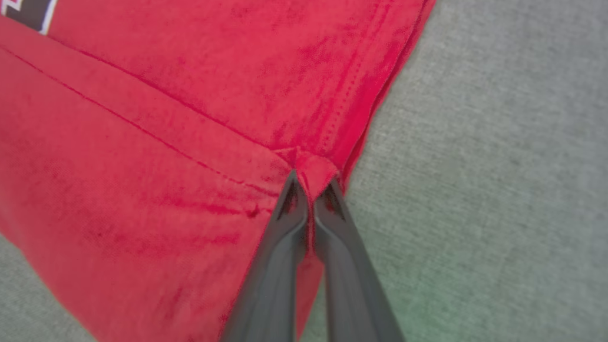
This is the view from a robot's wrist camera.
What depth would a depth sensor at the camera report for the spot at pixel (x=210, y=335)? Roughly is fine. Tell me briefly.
The depth of the spot at pixel (x=210, y=335) is 10 cm.

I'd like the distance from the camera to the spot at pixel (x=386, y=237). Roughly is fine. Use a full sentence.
From the viewpoint of this photo, the spot at pixel (x=386, y=237) is 10 cm away.

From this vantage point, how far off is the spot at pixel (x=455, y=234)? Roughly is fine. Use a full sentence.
Measured from the camera, the spot at pixel (x=455, y=234) is 10 cm away.

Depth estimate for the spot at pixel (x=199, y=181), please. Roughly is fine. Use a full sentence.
The distance from the camera to the spot at pixel (x=199, y=181) is 11 cm.

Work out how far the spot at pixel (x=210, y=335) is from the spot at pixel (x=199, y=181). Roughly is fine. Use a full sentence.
A straight line from the spot at pixel (x=210, y=335) to the spot at pixel (x=199, y=181) would be 5 cm long.

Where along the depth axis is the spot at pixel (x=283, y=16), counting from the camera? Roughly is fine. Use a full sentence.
Seen from the camera, the spot at pixel (x=283, y=16) lies at a depth of 11 cm.

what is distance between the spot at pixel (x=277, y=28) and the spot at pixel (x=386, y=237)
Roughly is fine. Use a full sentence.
The segment joining the spot at pixel (x=277, y=28) and the spot at pixel (x=386, y=237) has a length of 9 cm.

